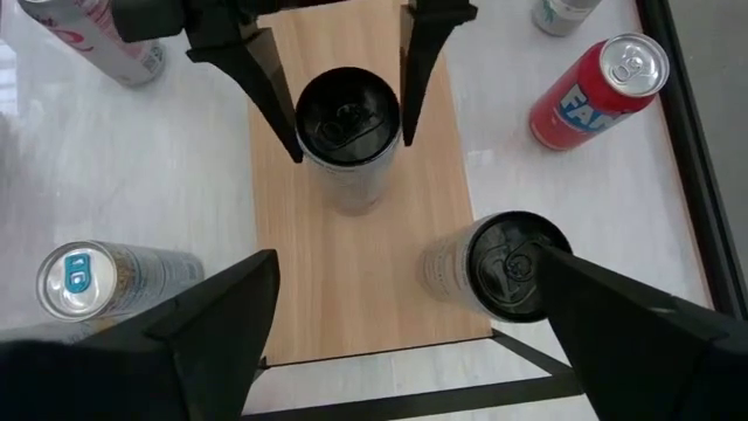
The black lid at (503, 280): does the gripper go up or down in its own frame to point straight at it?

down

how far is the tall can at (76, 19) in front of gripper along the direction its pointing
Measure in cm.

roughly 24.1 centimeters

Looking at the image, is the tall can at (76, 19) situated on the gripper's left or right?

left

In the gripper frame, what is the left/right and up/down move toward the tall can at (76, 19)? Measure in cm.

left 25.2 centimeters and up 9.3 centimeters

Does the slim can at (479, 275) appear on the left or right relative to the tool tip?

right

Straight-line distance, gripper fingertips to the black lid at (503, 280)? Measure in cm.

roughly 9.4 centimeters

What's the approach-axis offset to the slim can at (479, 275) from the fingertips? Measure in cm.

roughly 6.8 centimeters

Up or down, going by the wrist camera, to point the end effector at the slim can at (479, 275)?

down

